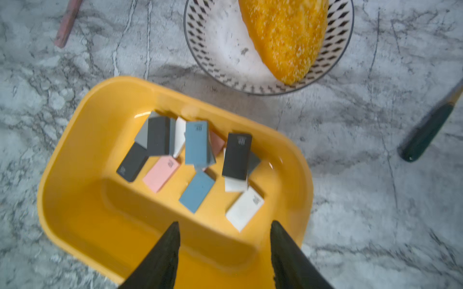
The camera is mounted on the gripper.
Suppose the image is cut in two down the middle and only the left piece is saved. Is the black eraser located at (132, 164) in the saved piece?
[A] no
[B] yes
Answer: [B] yes
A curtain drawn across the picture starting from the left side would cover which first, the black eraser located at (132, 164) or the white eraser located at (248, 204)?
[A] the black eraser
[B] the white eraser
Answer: [A] the black eraser
